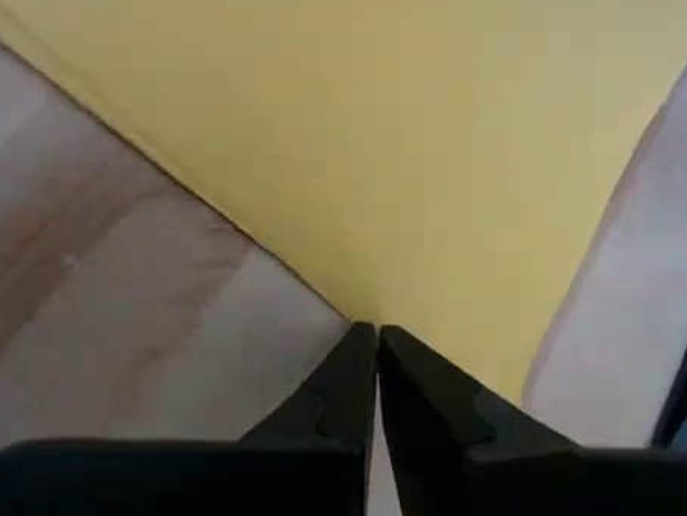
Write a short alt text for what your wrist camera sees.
Dark gripper fingers meet at the edge of a flat yellow sheet lying on a pale, wood-patterned surface.
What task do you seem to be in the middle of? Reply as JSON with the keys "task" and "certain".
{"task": "possibly picking up, moving or folding a flat yellow sheet", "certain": false}
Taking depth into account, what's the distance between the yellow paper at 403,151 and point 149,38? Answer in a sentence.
The yellow paper at 403,151 and point 149,38 sit about 0.062 metres from each other.
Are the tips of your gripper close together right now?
Yes, the tips are close together.
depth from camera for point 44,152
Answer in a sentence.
The z-distance from the camera to point 44,152 is 0.086 metres.
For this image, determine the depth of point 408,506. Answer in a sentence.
In camera coordinates, point 408,506 has a depth of 0.084 metres.
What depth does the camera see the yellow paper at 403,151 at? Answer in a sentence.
From the viewpoint of this photo, the yellow paper at 403,151 is 0.123 metres away.
